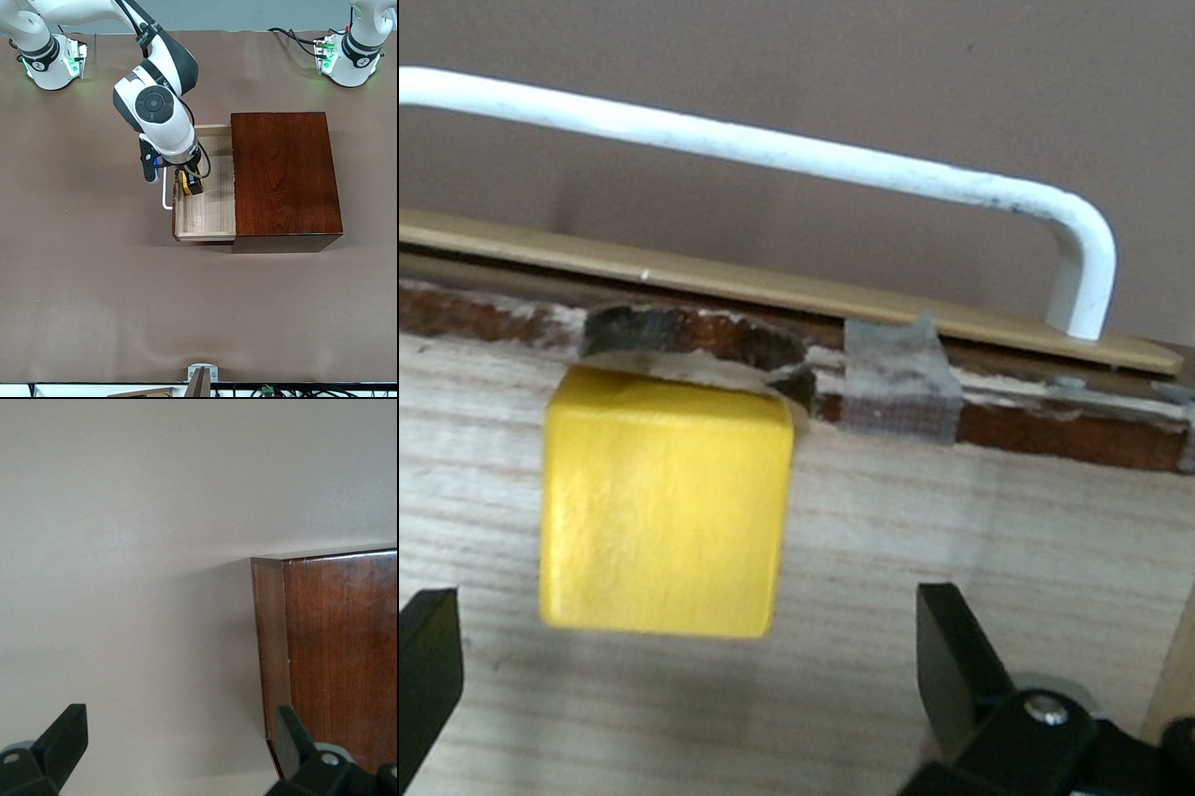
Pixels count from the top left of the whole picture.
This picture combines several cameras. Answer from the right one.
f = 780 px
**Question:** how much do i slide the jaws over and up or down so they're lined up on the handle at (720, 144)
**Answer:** The gripper is lined up with the handle at (720, 144) once it moves 0.7 cm to the right and 9.4 cm up.

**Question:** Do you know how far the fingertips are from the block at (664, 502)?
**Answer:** From the fingertips, the distance to the block at (664, 502) comes to 2.8 cm.

